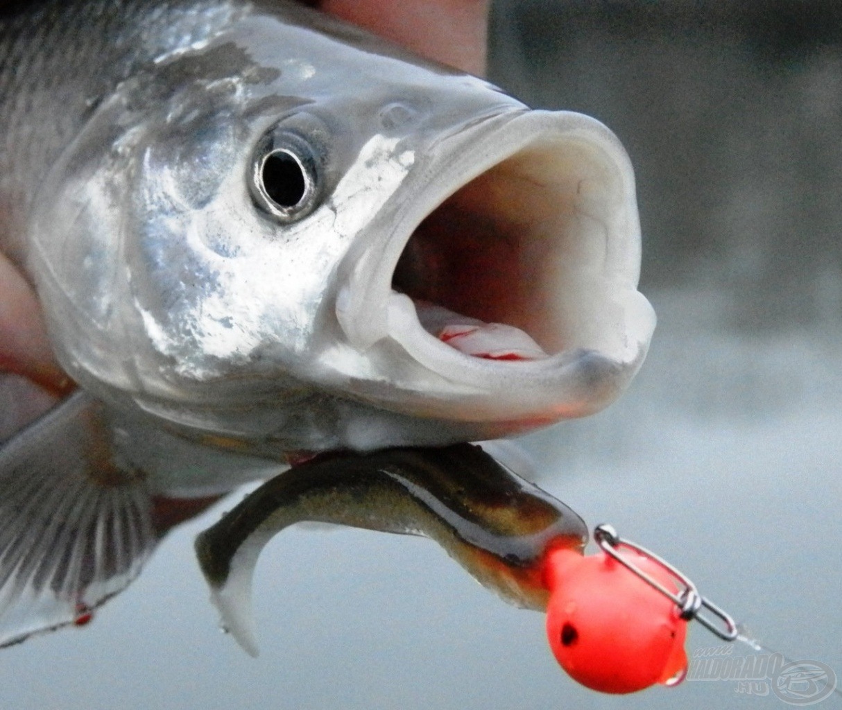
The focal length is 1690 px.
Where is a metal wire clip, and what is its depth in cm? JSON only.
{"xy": [680, 599], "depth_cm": 19.1}
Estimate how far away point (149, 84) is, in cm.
26.7
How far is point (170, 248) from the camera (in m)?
0.24
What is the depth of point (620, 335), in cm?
22.1
